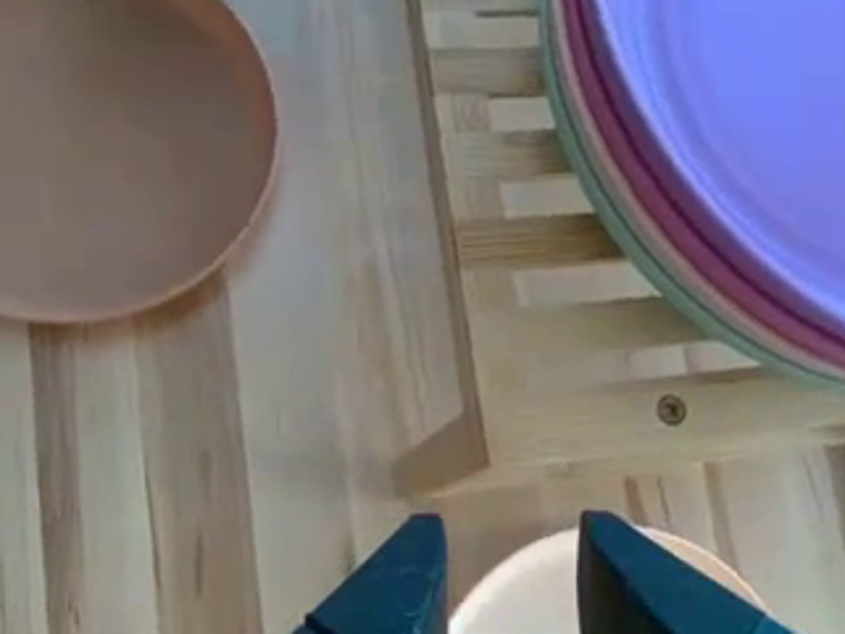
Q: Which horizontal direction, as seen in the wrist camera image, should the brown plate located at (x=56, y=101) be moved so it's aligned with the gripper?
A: right
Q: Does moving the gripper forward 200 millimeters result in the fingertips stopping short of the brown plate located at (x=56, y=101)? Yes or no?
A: yes
